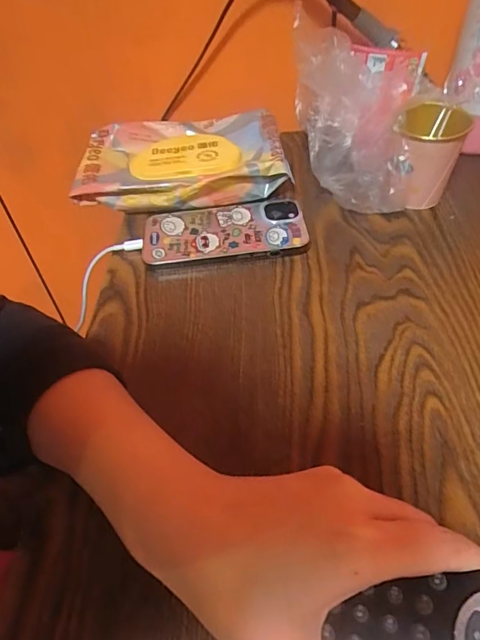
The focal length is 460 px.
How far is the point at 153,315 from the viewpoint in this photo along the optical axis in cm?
37.4

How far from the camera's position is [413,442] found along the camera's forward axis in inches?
11.07

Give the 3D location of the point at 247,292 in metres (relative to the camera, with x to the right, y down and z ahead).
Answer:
(0.006, -0.023, 0.384)

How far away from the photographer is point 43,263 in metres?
0.867

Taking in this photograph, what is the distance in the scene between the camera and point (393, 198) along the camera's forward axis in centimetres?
41.4

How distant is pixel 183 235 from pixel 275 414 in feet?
0.653

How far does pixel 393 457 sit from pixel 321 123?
317 mm

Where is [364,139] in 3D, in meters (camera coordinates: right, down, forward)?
(0.120, -0.174, 0.446)

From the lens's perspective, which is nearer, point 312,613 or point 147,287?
point 312,613

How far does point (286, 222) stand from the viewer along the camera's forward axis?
1.389 feet

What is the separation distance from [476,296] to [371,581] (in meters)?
0.263

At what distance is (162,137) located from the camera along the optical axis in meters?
0.506

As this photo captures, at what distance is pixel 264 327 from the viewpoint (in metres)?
0.354

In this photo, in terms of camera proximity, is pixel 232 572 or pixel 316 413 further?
pixel 316 413

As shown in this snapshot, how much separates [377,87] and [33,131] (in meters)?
0.433

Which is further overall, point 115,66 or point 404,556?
point 115,66

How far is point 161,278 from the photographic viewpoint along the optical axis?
408 mm

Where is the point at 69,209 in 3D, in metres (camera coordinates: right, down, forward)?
(-0.284, -0.184, 0.769)

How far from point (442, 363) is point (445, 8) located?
2.385 feet

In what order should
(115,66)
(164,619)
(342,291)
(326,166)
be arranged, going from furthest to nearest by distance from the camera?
(115,66) > (326,166) > (342,291) > (164,619)

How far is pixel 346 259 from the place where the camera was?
0.398 m

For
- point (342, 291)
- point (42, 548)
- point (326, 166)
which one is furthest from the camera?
point (326, 166)

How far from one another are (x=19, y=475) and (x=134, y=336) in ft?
1.071
